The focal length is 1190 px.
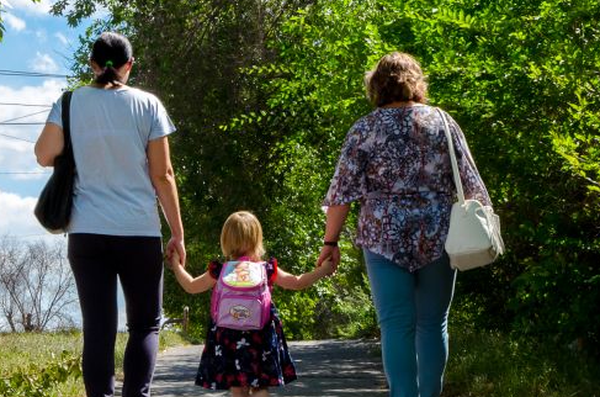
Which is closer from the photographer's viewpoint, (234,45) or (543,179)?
(543,179)

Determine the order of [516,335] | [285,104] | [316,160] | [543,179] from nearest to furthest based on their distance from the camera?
[543,179] < [516,335] < [285,104] < [316,160]

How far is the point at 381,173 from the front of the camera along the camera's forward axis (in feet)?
20.7

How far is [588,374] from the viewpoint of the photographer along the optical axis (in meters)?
9.22

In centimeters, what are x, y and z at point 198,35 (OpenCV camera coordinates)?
(-176, -284, 2061)

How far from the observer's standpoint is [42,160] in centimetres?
621

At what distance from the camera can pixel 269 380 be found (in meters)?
6.67

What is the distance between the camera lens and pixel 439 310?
631 cm

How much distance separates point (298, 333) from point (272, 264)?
116 ft

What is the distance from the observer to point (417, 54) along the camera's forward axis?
10049 millimetres

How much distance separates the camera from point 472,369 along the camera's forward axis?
33.5 feet

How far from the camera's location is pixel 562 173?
28.1ft

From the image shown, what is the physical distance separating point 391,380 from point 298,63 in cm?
975

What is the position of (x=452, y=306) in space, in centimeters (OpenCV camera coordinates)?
(216, 153, 1693)

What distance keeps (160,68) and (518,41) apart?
13.9 meters

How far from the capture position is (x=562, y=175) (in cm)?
866

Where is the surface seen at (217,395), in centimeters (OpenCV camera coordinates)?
(-70, 167, 1009)

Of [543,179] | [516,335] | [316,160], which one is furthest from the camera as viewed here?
[316,160]

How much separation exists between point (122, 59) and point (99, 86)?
201mm

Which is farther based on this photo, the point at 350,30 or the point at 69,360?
the point at 350,30

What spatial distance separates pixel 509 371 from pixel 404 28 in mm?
3117

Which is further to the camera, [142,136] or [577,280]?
[577,280]

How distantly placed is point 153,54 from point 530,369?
503 inches
